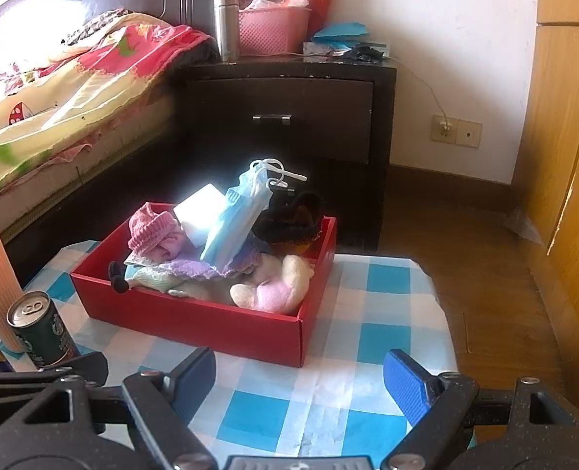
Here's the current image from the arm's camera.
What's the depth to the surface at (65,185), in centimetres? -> approximately 58.0 cm
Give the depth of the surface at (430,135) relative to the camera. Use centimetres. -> approximately 112.5 cm
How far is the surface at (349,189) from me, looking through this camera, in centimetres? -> approximately 87.5 cm
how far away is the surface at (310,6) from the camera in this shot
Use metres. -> approximately 0.937 m
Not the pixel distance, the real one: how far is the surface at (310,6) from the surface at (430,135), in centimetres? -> approximately 56.8 cm
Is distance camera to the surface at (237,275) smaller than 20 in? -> yes
